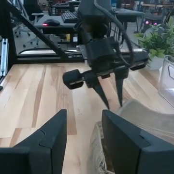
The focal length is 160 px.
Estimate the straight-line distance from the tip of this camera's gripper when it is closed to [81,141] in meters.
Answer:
0.22

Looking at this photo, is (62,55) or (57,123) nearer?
(57,123)

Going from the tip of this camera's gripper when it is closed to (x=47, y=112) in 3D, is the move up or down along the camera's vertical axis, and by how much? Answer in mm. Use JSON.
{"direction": "down", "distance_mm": 45}

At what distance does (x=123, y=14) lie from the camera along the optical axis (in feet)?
3.74

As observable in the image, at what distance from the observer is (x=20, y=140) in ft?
0.99

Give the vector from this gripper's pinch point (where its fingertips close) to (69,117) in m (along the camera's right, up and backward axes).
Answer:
(-0.041, -0.053, -0.265)

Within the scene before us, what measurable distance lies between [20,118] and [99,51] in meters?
0.24

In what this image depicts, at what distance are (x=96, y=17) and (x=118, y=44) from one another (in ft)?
0.21

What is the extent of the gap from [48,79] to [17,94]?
12.5 centimetres

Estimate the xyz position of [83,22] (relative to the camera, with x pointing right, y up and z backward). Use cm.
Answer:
(-0.7, 12.6, -30.5)

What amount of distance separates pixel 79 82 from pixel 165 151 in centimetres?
31.5

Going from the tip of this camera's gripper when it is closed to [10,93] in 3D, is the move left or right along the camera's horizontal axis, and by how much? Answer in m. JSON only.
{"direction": "left", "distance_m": 0.224}

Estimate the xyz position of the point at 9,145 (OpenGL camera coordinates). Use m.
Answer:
(-0.151, -0.115, -0.290)

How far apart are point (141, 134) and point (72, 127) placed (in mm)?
290

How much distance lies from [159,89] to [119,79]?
0.771 feet

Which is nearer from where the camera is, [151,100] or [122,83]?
[122,83]

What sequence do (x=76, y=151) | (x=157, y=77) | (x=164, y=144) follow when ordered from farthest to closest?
(x=157, y=77), (x=76, y=151), (x=164, y=144)

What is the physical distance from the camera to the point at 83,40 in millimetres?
357

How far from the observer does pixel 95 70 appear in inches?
13.00

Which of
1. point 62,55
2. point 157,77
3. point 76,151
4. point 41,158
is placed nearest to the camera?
point 41,158

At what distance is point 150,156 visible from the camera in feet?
0.18

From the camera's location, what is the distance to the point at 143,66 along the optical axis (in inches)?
13.76

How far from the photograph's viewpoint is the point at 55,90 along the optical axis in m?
0.47

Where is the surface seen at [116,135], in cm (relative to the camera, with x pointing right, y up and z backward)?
(1.5, -2.5, -8.1)

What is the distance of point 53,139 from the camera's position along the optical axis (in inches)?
2.48

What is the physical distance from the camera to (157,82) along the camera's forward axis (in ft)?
1.80

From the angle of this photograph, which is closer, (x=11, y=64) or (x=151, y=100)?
(x=151, y=100)
